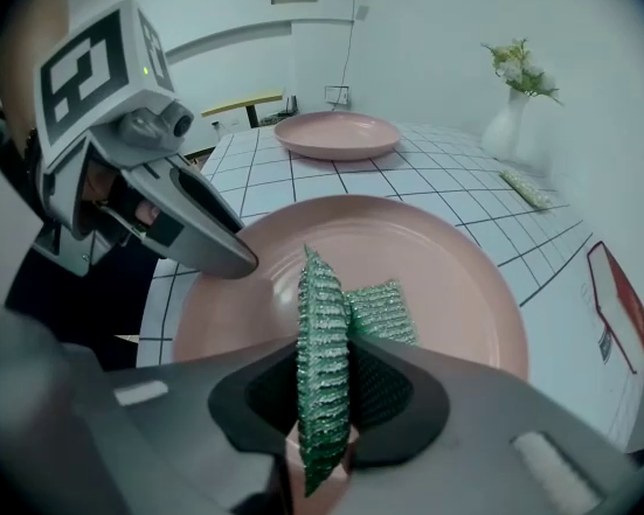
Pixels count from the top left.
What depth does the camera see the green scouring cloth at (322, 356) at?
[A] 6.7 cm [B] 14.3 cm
A
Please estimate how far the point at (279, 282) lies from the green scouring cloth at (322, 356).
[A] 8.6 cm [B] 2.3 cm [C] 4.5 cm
A
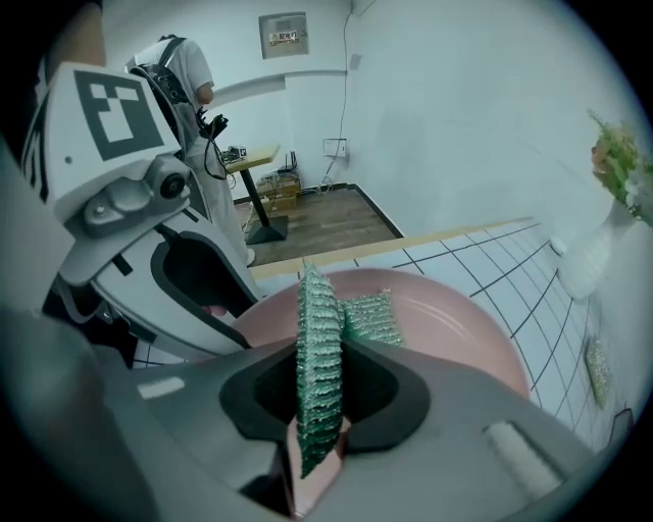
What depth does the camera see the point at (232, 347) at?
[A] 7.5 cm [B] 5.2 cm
A
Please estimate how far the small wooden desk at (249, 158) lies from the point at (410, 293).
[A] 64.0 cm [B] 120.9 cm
B
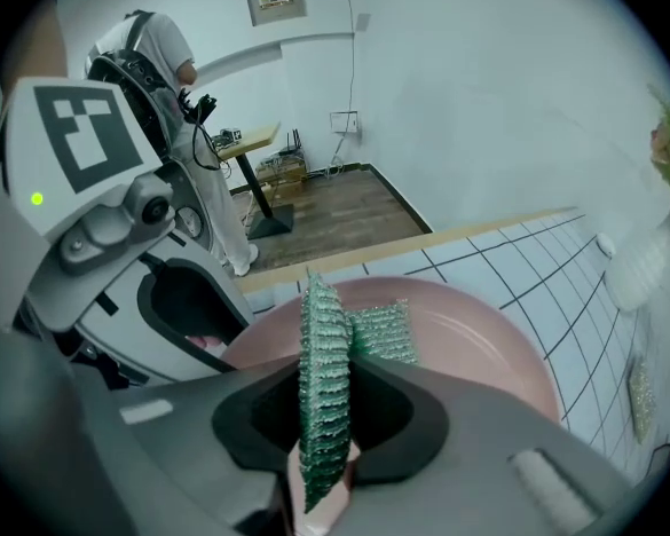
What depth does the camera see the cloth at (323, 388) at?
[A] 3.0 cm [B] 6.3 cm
B
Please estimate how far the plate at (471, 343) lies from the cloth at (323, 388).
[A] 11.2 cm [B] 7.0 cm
A
